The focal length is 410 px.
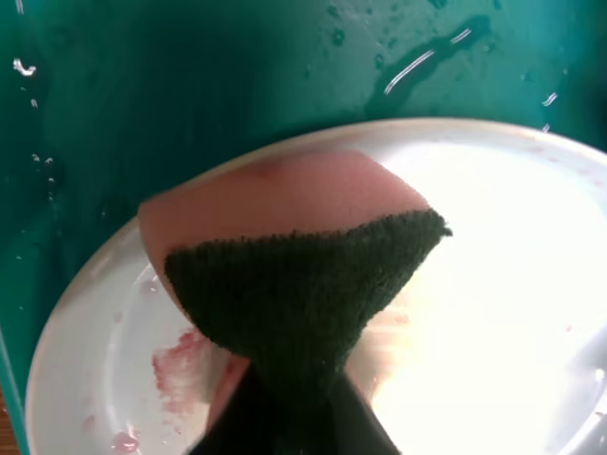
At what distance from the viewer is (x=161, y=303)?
0.104 metres

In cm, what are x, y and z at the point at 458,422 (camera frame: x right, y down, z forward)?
(5.1, 6.5, 13.6)

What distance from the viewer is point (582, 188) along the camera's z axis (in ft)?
0.330

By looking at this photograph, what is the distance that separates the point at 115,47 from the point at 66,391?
0.087 metres

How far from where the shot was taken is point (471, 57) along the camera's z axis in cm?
9.1

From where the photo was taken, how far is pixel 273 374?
0.231ft

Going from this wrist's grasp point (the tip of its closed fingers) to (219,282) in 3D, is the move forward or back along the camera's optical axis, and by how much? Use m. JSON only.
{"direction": "back", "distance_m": 0.026}

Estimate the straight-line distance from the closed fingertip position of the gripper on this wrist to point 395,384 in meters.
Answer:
0.048

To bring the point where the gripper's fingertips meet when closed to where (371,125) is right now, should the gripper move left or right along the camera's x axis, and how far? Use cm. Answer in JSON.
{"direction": "right", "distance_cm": 1.8}

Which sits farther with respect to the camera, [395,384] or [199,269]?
[395,384]

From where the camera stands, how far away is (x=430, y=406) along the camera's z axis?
13.3 centimetres

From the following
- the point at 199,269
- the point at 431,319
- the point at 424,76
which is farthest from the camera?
the point at 431,319

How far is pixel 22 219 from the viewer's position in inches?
3.81

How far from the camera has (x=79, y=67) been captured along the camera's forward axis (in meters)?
0.085

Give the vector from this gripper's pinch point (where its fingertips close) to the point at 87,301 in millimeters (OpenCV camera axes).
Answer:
(-49, -16, 3)

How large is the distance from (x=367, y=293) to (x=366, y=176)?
0.025 metres

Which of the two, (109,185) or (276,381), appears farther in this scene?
(109,185)

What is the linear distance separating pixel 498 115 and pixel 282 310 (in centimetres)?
6.9

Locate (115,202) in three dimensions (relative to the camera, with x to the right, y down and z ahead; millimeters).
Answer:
(-45, -6, 97)

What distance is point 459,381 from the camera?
12.9cm

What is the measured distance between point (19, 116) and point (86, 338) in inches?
2.17

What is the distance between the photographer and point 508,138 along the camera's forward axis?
9.4cm

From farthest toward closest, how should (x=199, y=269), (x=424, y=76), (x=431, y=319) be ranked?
1. (x=431, y=319)
2. (x=424, y=76)
3. (x=199, y=269)

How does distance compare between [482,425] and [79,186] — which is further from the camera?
[482,425]

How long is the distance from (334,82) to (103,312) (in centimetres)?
7.9

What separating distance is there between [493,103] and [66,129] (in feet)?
0.318

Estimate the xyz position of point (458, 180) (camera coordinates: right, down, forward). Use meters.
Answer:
(0.037, -0.011, 0.100)
